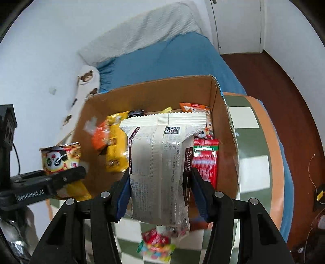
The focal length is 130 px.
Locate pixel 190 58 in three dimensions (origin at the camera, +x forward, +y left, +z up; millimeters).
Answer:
(789, -214, 619)

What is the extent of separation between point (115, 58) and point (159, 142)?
1.70m

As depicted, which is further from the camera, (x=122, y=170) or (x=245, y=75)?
(x=245, y=75)

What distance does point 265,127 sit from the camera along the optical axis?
9.88 inches

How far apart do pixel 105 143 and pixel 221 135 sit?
0.29 m

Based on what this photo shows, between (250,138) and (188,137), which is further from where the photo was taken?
(250,138)

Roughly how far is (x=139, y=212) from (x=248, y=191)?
255mm

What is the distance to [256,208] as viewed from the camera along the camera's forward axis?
0.179 ft

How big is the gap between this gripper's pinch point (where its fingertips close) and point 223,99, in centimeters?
17.7

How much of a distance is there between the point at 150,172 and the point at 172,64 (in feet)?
3.20

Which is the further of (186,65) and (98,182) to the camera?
(186,65)

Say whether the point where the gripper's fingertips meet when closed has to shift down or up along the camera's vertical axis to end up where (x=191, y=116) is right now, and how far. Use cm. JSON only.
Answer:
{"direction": "up", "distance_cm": 5.7}

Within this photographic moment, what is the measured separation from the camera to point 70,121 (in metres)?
1.06

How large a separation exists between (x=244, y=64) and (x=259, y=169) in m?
1.47

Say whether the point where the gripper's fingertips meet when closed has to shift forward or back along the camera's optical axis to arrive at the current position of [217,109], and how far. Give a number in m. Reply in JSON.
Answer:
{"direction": "forward", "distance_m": 0.122}

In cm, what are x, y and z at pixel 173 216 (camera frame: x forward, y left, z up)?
(9.5, -1.0, -6.6)

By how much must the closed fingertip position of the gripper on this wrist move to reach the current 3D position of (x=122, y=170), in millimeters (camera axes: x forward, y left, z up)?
(176, 103, -40)

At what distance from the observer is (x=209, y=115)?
29.7 cm

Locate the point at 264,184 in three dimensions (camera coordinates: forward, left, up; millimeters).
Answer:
(207, -239, -105)

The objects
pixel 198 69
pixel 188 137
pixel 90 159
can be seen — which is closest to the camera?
pixel 188 137

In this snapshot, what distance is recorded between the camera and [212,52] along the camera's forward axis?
0.73 meters

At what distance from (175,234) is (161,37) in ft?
5.04

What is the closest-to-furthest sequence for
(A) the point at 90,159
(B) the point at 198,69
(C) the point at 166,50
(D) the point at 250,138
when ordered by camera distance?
(D) the point at 250,138
(A) the point at 90,159
(B) the point at 198,69
(C) the point at 166,50

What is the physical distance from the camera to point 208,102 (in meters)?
0.30

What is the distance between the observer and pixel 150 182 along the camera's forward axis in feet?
0.31

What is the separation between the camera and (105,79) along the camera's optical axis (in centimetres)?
124.3

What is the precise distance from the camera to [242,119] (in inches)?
11.33
